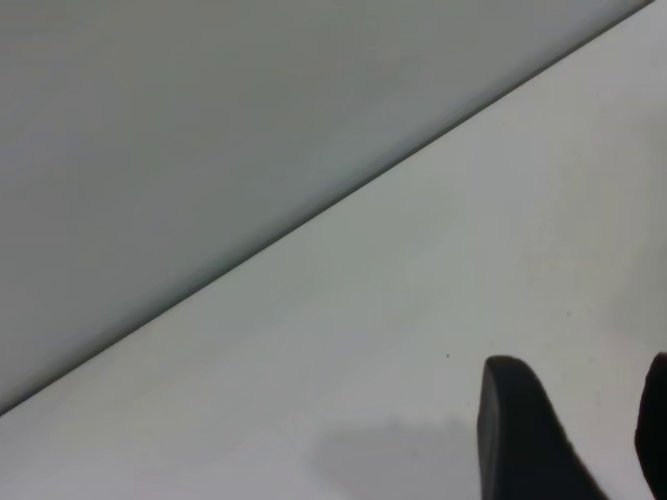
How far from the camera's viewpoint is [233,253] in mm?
445

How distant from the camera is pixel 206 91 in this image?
330 millimetres

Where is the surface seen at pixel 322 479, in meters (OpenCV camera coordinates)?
(-0.010, 0.126, 0.362)

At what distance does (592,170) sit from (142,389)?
12.56 inches

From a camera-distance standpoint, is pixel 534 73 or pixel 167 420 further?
pixel 534 73

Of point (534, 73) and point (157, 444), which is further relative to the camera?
point (534, 73)

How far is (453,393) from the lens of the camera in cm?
37.0

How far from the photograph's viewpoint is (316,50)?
0.348 m

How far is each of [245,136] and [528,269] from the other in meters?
0.188

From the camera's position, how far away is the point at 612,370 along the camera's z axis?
361 millimetres

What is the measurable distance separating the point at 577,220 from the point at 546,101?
0.309ft

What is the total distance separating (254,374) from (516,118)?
24.6 cm

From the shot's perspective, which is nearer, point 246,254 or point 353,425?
point 353,425

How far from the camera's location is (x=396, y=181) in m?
0.439

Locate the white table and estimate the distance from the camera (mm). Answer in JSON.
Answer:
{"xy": [418, 313], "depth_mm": 393}

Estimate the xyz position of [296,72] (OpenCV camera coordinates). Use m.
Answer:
(-0.024, -0.102, 0.352)

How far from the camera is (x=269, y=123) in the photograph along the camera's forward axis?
37.1cm

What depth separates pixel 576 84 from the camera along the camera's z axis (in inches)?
17.43
